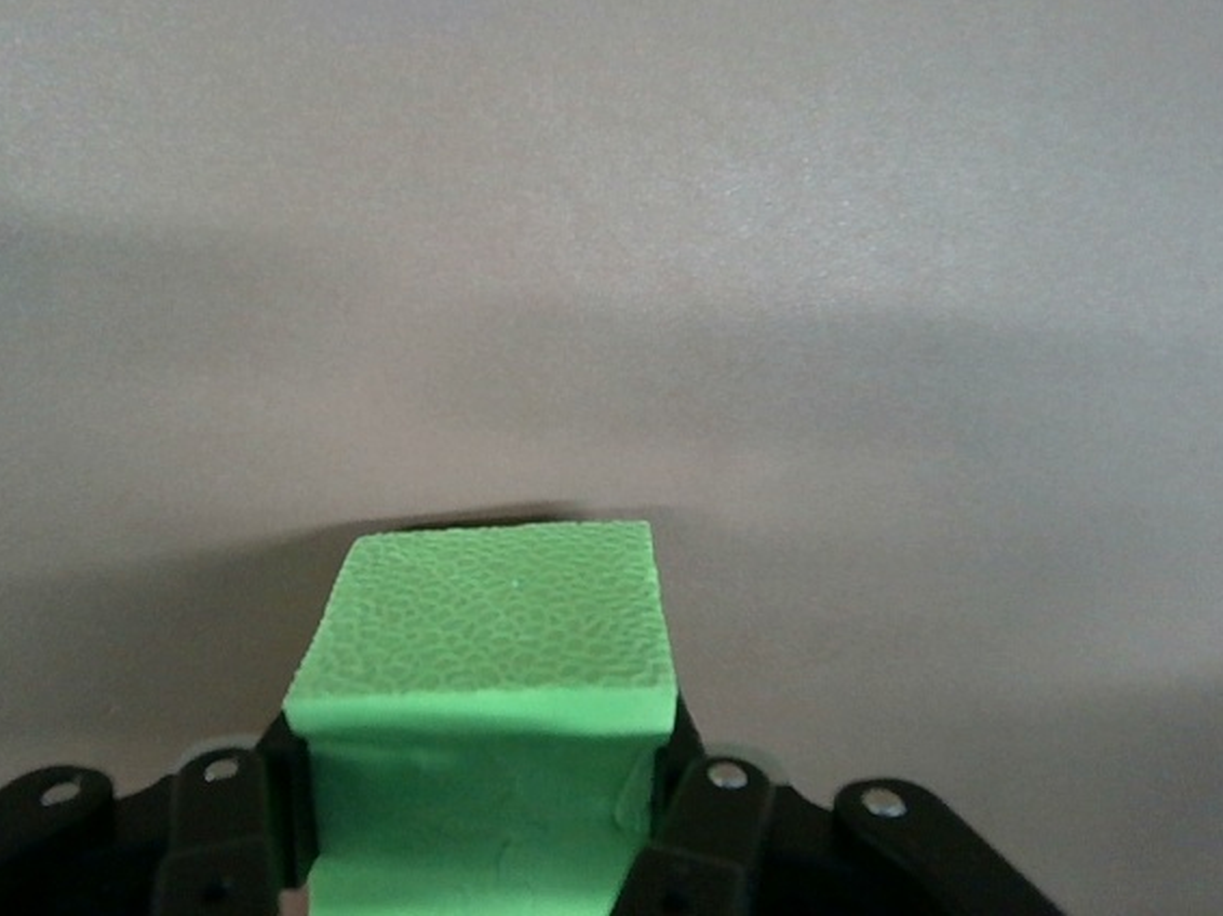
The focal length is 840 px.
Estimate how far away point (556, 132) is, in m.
0.18
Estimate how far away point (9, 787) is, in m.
0.11
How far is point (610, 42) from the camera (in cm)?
17.5
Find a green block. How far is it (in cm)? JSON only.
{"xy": [480, 698], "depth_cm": 11.9}
